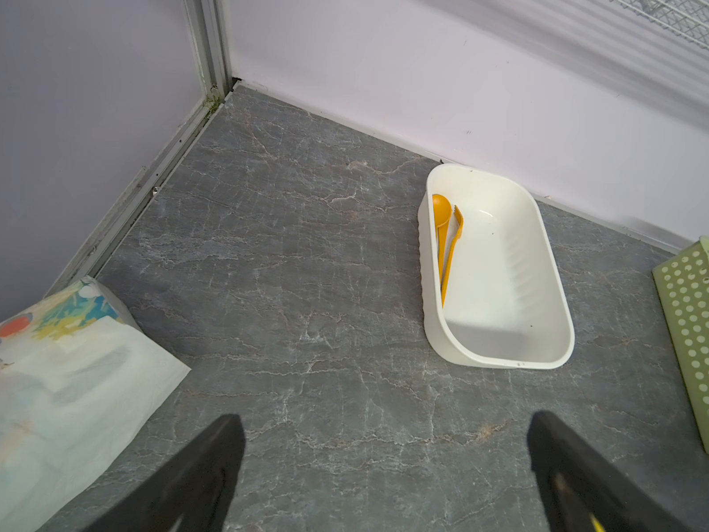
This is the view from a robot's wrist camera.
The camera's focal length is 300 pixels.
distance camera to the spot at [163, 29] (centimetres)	37
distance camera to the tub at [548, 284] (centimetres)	35
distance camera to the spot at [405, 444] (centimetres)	29
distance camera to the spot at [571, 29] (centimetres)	34
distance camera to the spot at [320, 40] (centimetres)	42
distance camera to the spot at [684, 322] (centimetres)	40
